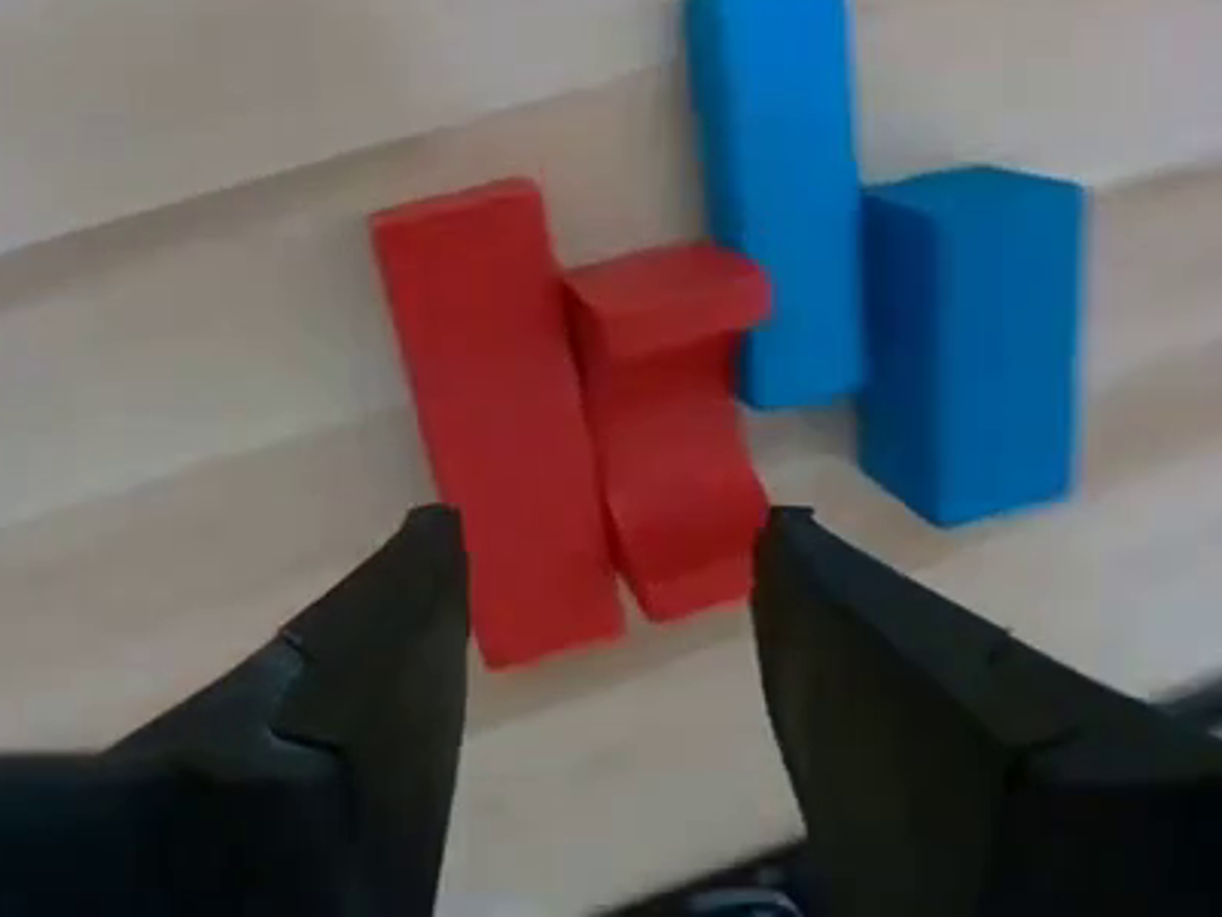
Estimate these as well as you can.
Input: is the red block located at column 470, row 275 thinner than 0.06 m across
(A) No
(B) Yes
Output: B
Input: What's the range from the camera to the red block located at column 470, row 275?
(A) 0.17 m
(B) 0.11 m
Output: A
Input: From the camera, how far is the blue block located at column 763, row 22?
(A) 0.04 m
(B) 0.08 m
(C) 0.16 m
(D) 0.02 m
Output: C
